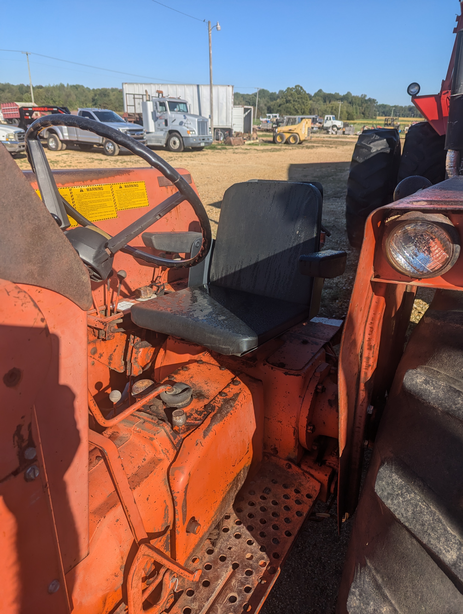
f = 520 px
**Could you check which is nearer to the camera, the headlight lens at (420, 248) or the control lever at (120, 280)?**
The headlight lens.

**does pixel (117, 197) sit closer to the lens than pixel (24, 491) does
True or false?**
False.

**What is the depth value of the seat cushion?**
1.43 m.

**Which is closest to the camera between pixel (180, 217) and pixel (429, 218)?**
Pixel (429, 218).

